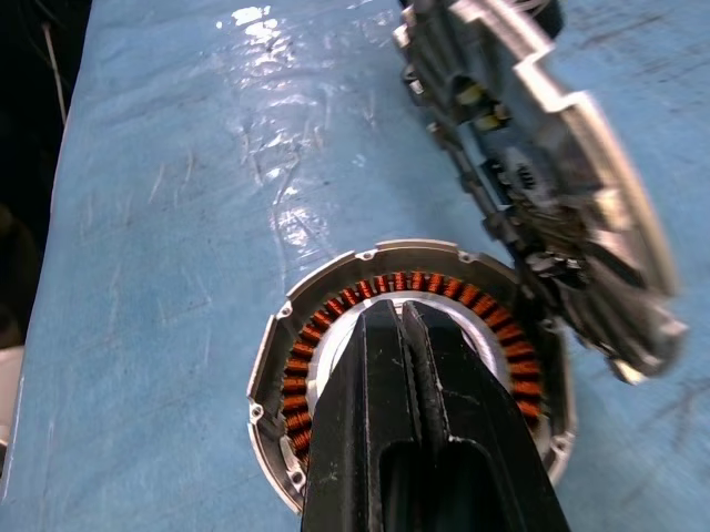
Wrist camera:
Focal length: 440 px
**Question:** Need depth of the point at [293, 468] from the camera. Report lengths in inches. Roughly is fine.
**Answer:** about 5in

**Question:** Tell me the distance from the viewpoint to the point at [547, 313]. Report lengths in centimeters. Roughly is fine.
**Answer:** about 12cm

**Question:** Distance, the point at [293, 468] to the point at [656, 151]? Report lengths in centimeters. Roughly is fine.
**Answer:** about 20cm

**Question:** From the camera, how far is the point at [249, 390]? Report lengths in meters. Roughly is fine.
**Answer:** about 0.13m

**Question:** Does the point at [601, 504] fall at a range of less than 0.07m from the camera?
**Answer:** no

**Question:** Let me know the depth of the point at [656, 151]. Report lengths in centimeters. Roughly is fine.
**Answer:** about 20cm

